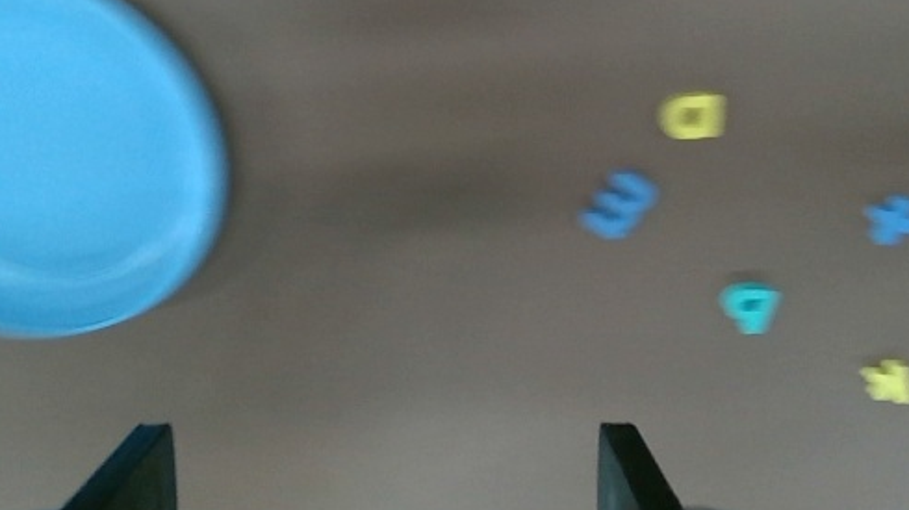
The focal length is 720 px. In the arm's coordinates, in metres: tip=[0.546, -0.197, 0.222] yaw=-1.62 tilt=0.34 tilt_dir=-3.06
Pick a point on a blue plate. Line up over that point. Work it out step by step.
Blue plate: at (34, 169)
Going straight down, the gripper lands at: (392, 104)
Offset right in the picture ≈ -0.184 m
Offset up in the picture ≈ -0.025 m
Picture right, in the arm's axes = (cos(yaw), sin(yaw)) = (cos(-1.62), sin(-1.62)) = (-0.049, -0.999)
Picture up, in the arm's axes = (-sin(yaw), cos(yaw)) = (0.999, -0.049)
Move = offset right × picture right + offset up × picture up = -0.184 × (-0.049, -0.999) + (-0.025) × (0.999, -0.049) = (-0.016, 0.185) m
New position = tip + move = (0.546, -0.197) + (-0.016, 0.185) = (0.530, -0.012) m
Distance to move = √((-0.016)² + 0.185²) = 0.186 m
Lined up before moving (within 0.02 m)? 0.186 ≥ 0.02, so no
